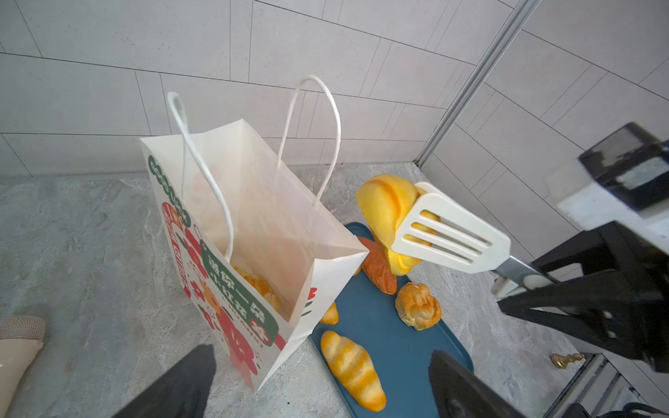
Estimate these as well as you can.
the surface at (330, 358) camera depth: 14.9 in
which farther the surface at (498, 96) vs the surface at (151, 41): The surface at (498, 96)
sensor-to-surface at (464, 392) distance: 2.8 in
d(the surface at (330, 358), the surface at (47, 287)): 17.2 in
the surface at (47, 287) distance from lens: 13.6 in
the surface at (369, 329) z-depth: 17.6 in
